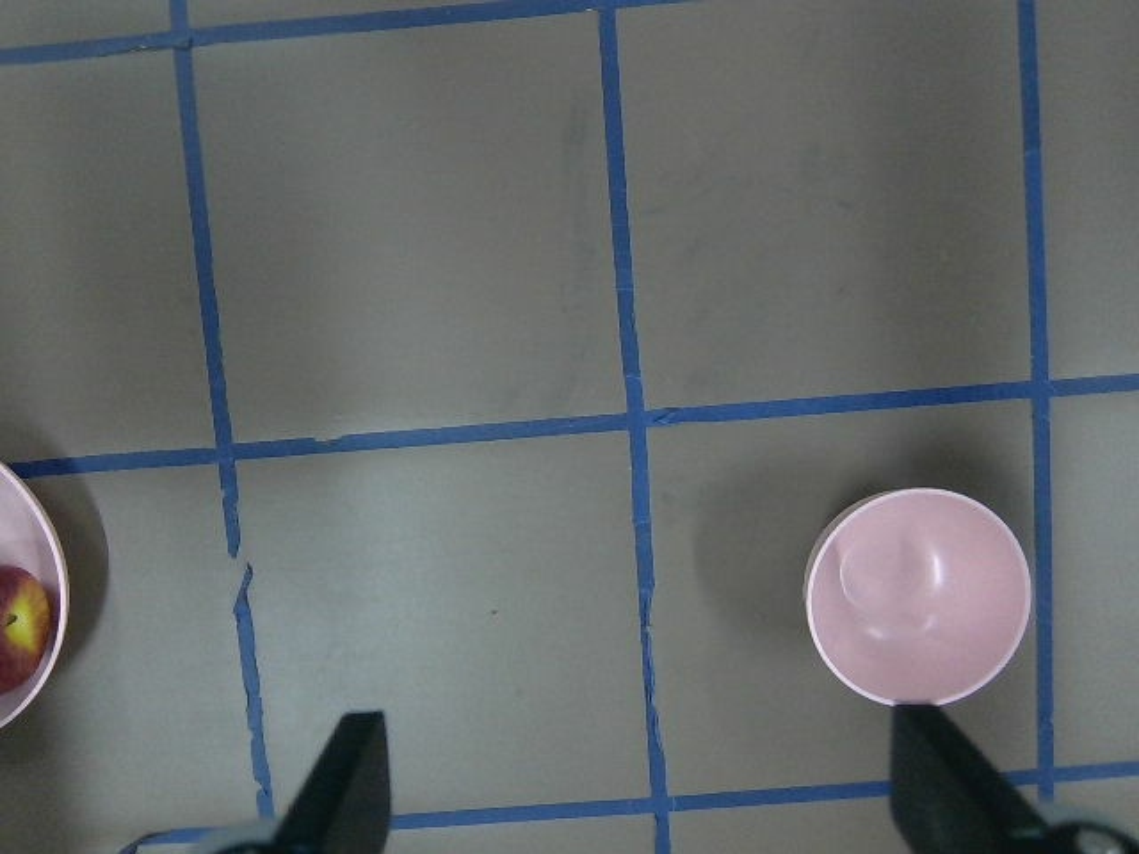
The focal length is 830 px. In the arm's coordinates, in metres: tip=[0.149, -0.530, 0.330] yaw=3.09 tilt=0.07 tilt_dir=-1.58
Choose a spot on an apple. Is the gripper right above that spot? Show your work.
Apple: at (25, 609)
Spot straight below the gripper: (601, 509)
Gap right in the picture ≈ -0.327 m
Gap up in the picture ≈ -0.045 m
Picture right, in the arm's axes = (cos(yaw), sin(yaw)) = (cos(3.09), sin(3.09)) = (-0.999, 0.052)
Picture up, in the arm's axes = (-sin(yaw), cos(yaw)) = (-0.052, -0.999)
Move = gap right · picture right + gap up · picture up = -0.327 · (-0.999, 0.052) + (-0.045) · (-0.052, -0.999) = (0.329, 0.028) m
New position = tip + move = (0.149, -0.530) + (0.329, 0.028) = (0.478, -0.502) m
Distance to move = √(0.329² + 0.028²) = 0.330 m
Lined up (within 0.02 m)? 0.330 ≥ 0.02, so no
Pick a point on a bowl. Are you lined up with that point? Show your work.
Bowl: at (919, 582)
Spot straight below the gripper: (601, 509)
Gap right in the picture ≈ 0.187 m
Gap up in the picture ≈ -0.046 m
Picture right, in the arm's axes = (cos(yaw), sin(yaw)) = (cos(3.09), sin(3.09)) = (-0.999, 0.052)
Picture up, in the arm's axes = (-sin(yaw), cos(yaw)) = (-0.052, -0.999)
Move = gap right · picture right + gap up · picture up = 0.187 · (-0.999, 0.052) + (-0.046) · (-0.052, -0.999) = (-0.184, 0.056) m
New position = tip + move = (0.149, -0.530) + (-0.184, 0.056) = (-0.035, -0.474) m
Distance to move = √((-0.184)² + 0.056²) = 0.192 m
Lined up (within 0.02 m)? 0.192 ≥ 0.02, so no
